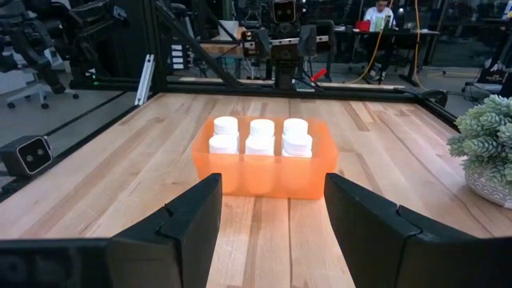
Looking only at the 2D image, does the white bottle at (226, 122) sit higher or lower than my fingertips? higher
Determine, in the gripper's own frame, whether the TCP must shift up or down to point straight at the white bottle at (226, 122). down
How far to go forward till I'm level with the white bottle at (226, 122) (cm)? 24.1
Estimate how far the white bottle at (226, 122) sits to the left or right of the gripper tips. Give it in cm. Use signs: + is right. -4.8
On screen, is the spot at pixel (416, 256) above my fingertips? no
